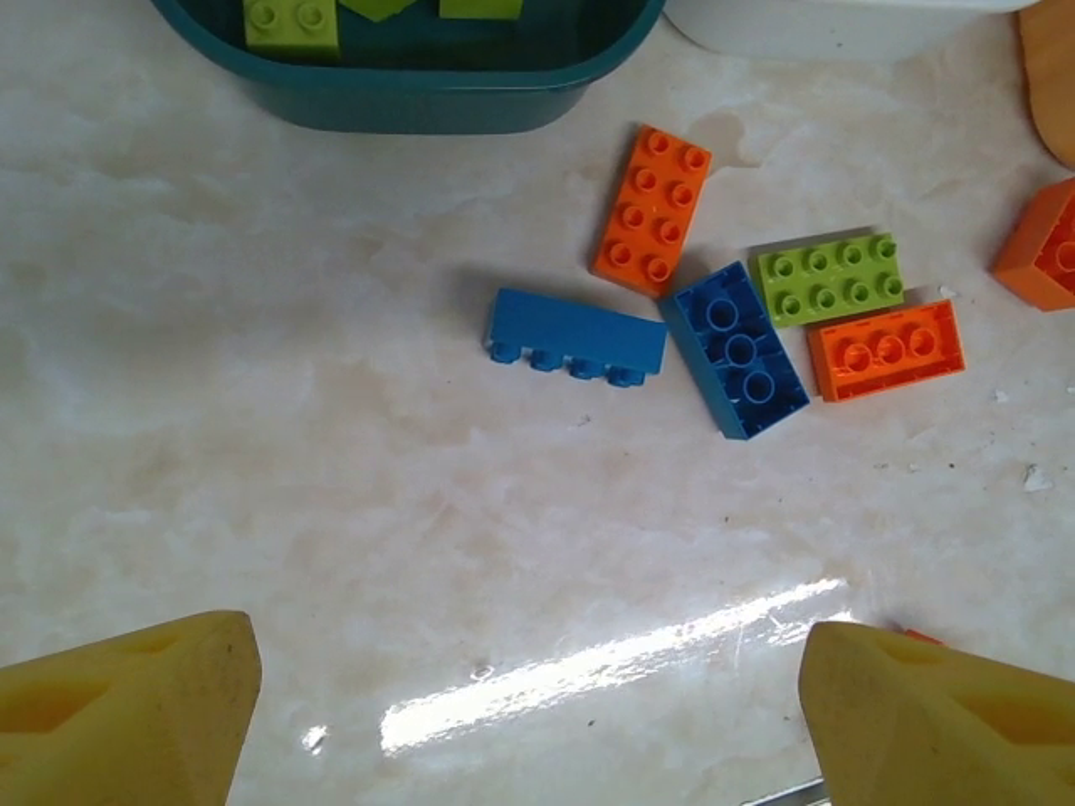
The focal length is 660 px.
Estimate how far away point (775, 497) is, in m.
0.28
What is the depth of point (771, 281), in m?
0.27
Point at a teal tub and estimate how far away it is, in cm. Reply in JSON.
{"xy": [415, 74], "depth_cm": 19.6}
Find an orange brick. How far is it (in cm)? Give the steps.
Location: (650, 217)
Edge pixels: (627, 286), (678, 140)
Span in pixels = sqrt((678 - 627)^2 + (286 - 140)^2) = 155 px
True span: about 6.4 cm
Depth = focal length * true span / span in pixels = 660 * 6.4 / 155 = 27.3 cm
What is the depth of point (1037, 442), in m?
0.30
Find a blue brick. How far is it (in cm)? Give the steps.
Location: (718, 319)
Edge pixels: (698, 282), (770, 425)
Span in pixels = sqrt((770 - 698)^2 + (425 - 282)^2) = 160 px
True span: about 6.3 cm
Depth = focal length * true span / span in pixels = 660 * 6.3 / 160 = 26.0 cm
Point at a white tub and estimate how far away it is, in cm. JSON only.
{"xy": [766, 29], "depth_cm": 25.3}
